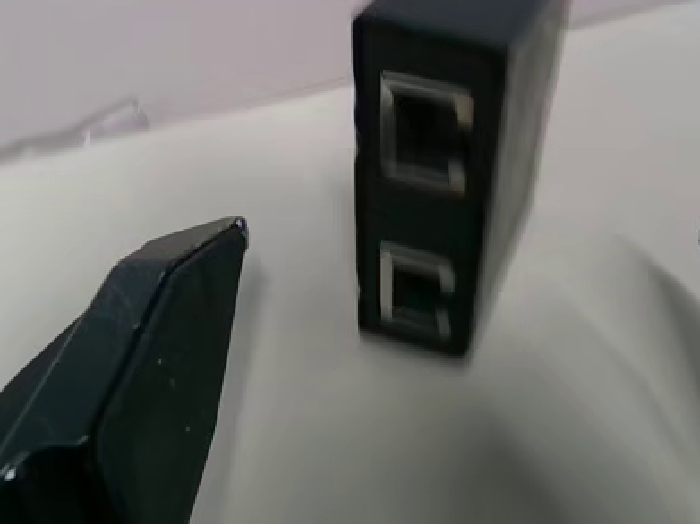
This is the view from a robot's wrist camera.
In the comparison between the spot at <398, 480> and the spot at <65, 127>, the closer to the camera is the spot at <398, 480>.
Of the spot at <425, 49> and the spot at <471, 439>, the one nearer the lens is the spot at <425, 49>.
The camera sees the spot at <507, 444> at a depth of 9.8 cm.
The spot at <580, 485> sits 9.3 cm from the camera.
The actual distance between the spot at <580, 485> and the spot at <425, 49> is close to 6.0 cm.
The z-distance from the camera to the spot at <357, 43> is 7.9 cm.
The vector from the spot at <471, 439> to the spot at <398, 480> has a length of 1.2 cm.
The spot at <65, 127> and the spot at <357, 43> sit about 11.0 cm from each other.
